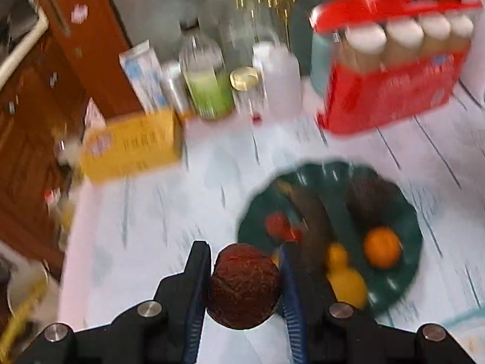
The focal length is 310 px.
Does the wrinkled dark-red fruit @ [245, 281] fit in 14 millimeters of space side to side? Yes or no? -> no
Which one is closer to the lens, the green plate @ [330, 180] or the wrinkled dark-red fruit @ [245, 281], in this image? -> The wrinkled dark-red fruit is in front.
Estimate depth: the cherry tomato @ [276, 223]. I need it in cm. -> Approximately 40 centimeters.
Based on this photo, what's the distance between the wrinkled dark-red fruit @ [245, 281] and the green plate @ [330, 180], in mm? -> Looks like 361 millimeters.
